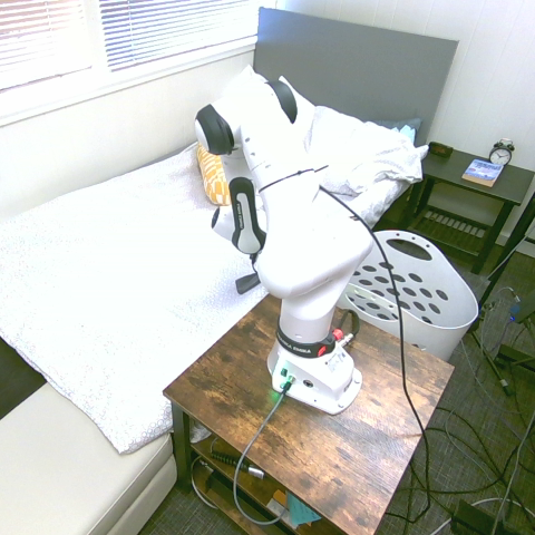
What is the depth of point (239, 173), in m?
1.065
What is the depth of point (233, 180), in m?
1.074
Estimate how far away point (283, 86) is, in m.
0.882
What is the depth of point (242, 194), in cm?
108.6
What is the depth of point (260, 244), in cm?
119.5
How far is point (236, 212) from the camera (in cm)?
112.6
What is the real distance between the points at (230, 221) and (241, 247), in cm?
11.6
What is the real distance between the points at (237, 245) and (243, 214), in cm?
11.0
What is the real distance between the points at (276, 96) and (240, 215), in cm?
33.6
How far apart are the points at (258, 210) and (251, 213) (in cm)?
10.9
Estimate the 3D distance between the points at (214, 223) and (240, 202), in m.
0.203
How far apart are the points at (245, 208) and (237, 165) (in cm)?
11.5
